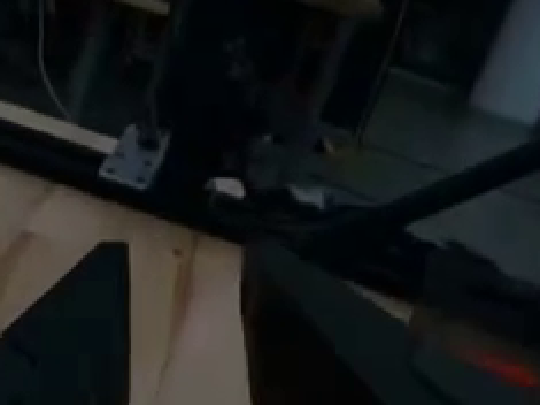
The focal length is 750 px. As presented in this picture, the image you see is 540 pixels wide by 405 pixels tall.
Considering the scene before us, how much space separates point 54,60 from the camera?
3.353 m

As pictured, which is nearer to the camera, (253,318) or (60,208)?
(253,318)

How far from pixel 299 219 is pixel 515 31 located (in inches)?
182.00

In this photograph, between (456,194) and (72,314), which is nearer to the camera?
(72,314)

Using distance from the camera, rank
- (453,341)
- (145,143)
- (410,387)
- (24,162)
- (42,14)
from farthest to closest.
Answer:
(42,14) > (145,143) > (24,162) > (453,341) > (410,387)

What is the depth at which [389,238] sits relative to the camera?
0.792m

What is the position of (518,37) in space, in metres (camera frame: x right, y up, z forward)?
(1.535, 1.049, 5.032)

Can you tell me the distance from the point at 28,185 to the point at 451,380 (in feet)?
2.169

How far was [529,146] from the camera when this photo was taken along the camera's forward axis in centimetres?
71.9

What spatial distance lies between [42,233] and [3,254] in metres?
0.055

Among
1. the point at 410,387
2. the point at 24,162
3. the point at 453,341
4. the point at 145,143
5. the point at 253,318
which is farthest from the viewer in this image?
the point at 145,143

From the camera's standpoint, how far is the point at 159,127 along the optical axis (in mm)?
770

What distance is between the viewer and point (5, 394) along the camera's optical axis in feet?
0.199

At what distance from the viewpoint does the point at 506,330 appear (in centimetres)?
65.9

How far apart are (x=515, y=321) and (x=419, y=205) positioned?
13.7cm

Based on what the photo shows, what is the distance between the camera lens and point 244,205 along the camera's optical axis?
2.549 ft

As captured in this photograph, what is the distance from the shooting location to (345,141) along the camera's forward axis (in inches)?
160.81

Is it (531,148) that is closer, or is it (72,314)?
(72,314)

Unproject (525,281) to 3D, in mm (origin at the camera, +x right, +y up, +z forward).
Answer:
(214, -67, 703)

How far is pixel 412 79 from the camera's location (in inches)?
200.61

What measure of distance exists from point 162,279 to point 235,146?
176 millimetres

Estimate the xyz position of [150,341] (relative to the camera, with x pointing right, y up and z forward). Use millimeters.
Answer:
(-85, -98, 525)

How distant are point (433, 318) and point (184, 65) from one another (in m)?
0.297
